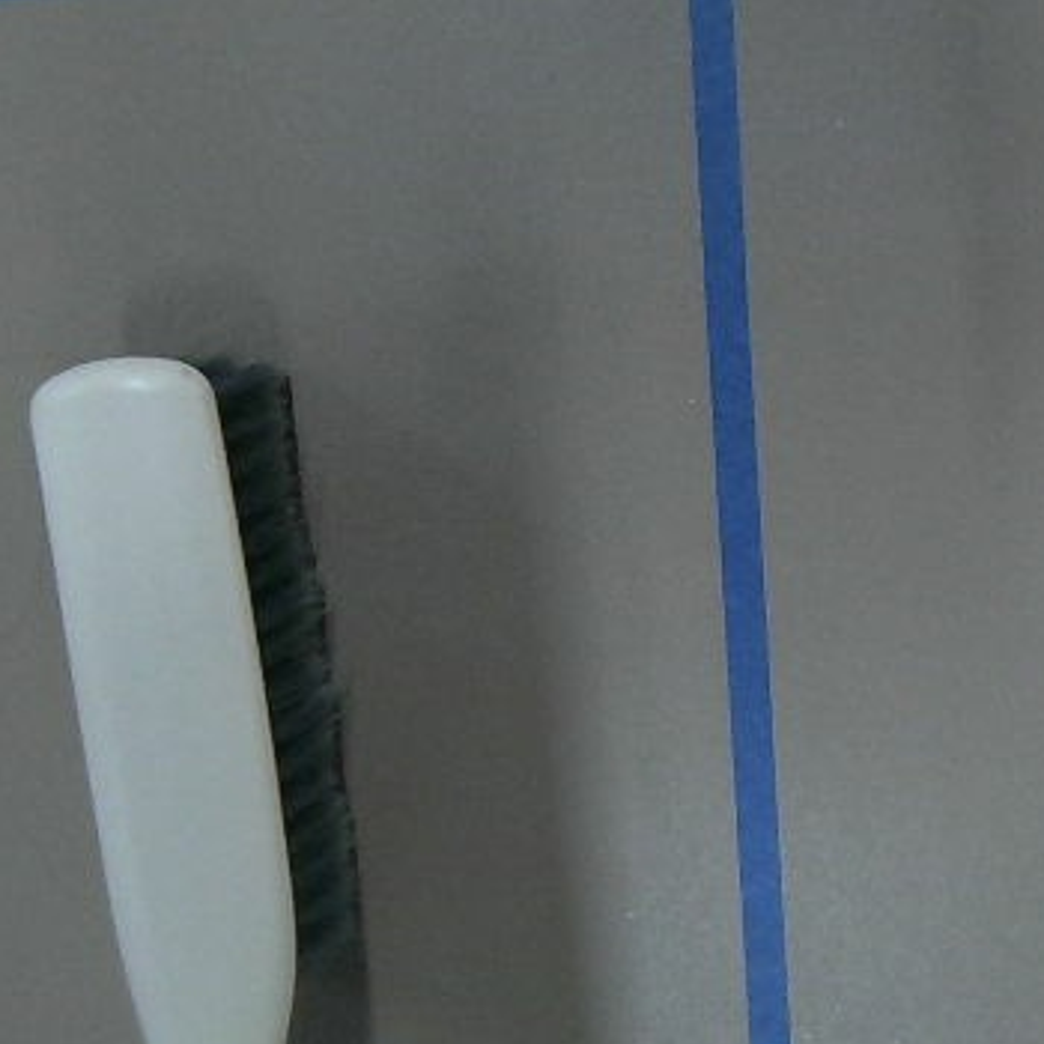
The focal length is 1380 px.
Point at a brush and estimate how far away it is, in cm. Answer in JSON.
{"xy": [171, 460], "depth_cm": 28.4}
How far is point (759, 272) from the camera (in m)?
0.319
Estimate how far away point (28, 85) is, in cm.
32.4
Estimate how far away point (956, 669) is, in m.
0.325
